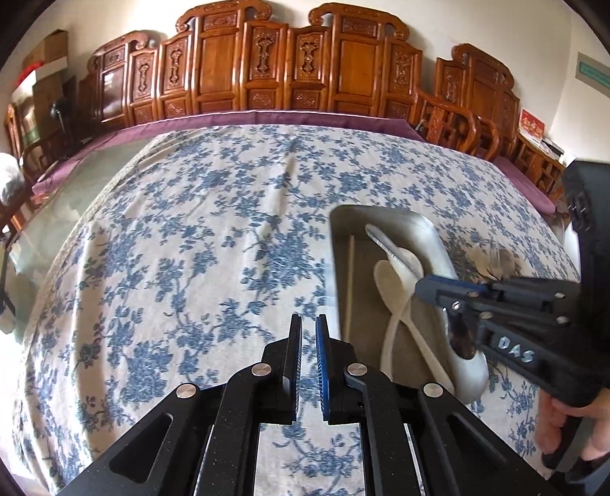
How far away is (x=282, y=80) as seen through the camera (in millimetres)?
1000

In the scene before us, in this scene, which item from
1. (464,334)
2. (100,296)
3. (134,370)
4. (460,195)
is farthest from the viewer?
(460,195)

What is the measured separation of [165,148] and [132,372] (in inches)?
19.71

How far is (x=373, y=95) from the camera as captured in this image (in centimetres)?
104.2

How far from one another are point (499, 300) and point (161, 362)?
0.278m

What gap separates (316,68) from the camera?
38.26 inches

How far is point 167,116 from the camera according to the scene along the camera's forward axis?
1046 mm

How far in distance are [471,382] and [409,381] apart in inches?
2.29

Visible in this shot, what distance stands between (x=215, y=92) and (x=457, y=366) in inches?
54.36

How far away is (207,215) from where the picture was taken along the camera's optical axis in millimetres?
313

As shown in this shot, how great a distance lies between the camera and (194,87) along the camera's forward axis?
0.981 m

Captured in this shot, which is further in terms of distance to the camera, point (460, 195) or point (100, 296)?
point (460, 195)

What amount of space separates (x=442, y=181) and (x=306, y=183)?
299mm

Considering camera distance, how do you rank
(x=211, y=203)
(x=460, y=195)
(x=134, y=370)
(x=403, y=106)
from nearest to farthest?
(x=134, y=370), (x=211, y=203), (x=460, y=195), (x=403, y=106)

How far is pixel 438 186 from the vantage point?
0.426 meters

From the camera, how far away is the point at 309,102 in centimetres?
107.2

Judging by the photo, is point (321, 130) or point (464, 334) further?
point (321, 130)

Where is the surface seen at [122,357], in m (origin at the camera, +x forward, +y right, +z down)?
(0.170, -0.179, 0.103)

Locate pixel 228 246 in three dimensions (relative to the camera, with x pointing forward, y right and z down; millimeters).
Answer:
(276, -89, -2)

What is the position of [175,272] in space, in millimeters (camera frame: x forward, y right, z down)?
(246, -146, 25)

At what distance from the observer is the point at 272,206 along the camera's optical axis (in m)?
0.331

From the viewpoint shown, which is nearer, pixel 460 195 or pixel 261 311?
pixel 261 311

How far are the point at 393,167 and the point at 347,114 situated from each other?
2.603 feet
